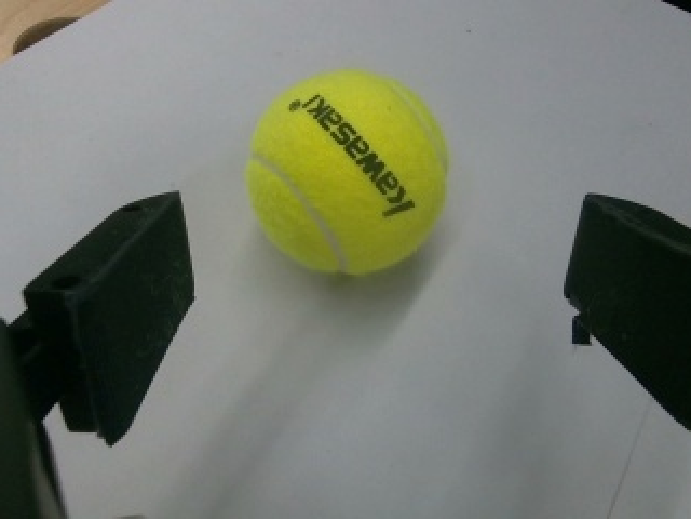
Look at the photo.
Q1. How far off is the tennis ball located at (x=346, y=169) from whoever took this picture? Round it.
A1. 13 cm

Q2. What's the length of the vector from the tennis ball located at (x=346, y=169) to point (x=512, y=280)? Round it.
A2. 9 cm

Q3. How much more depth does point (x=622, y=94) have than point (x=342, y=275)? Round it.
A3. 7 cm

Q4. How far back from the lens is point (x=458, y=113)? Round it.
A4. 23 cm

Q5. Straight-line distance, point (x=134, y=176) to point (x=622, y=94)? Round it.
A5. 25 cm

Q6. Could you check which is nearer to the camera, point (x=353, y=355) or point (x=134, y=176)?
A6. Point (x=353, y=355)

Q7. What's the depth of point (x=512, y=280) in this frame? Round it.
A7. 18 cm

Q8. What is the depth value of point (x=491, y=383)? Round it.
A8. 16 cm

